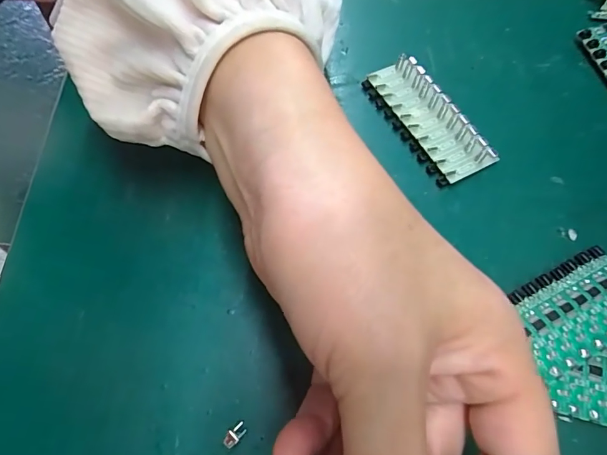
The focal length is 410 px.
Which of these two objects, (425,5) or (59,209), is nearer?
(59,209)

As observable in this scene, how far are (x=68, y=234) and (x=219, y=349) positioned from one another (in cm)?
9.1

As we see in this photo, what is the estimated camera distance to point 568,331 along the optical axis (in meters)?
0.17

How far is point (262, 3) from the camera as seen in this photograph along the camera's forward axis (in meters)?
0.15

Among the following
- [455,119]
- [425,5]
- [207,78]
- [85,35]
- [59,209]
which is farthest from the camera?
[425,5]

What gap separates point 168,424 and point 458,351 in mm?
121

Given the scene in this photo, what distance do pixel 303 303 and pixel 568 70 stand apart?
0.791 ft

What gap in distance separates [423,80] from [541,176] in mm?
82

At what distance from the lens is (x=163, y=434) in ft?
0.54

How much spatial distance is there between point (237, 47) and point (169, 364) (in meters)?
0.13

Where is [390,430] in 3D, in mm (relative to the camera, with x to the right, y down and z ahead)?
(20, 46, 93)

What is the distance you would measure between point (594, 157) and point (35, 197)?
28.3 centimetres

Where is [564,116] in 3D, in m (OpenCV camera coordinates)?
(0.147, -0.062, 0.229)

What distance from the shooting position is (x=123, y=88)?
0.564ft

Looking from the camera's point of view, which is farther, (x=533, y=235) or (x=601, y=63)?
(x=601, y=63)

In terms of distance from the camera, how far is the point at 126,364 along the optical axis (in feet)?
0.57

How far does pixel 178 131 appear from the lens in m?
0.16

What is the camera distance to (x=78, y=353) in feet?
0.57

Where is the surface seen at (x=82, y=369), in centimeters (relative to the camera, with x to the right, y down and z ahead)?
(-9.4, 6.0, 17.3)

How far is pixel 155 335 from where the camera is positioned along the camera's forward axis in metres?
0.18

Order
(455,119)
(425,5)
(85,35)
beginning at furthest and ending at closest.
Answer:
(425,5)
(455,119)
(85,35)

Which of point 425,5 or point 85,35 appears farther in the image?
point 425,5

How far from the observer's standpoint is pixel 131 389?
170 millimetres
